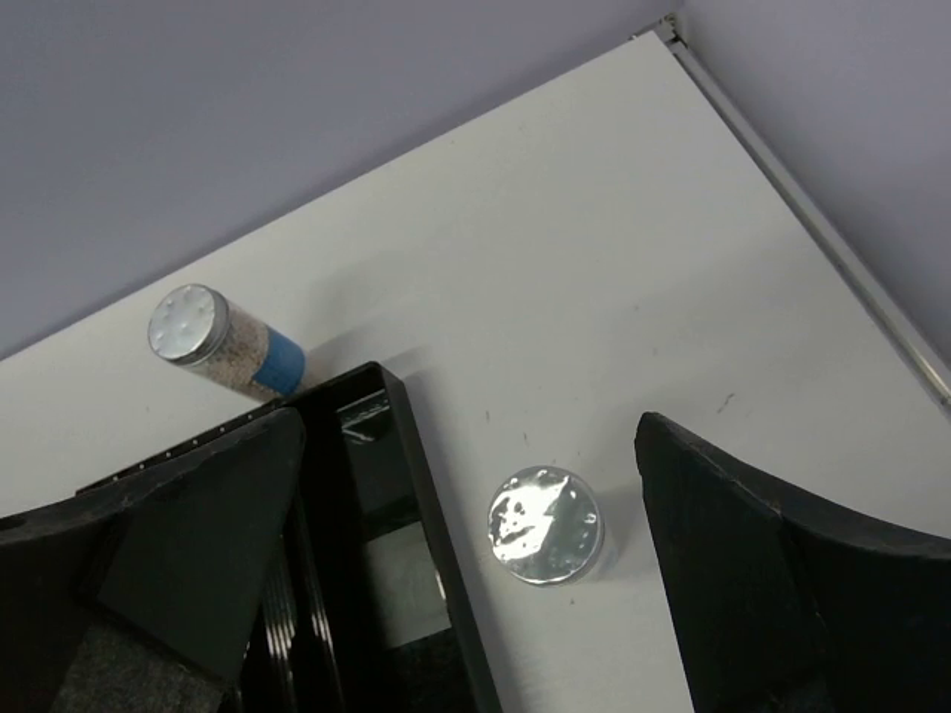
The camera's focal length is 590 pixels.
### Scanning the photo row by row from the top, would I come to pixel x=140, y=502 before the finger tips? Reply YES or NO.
NO

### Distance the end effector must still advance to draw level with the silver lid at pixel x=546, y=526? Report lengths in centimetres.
3.7 cm

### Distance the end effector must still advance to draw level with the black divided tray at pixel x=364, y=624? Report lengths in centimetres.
4.0 cm

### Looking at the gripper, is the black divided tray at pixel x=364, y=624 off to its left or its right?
left

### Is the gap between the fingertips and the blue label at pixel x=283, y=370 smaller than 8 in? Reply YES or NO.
NO

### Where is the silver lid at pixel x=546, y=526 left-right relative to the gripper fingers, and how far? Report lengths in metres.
right: 0.034 m

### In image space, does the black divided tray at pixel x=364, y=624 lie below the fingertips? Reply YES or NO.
YES

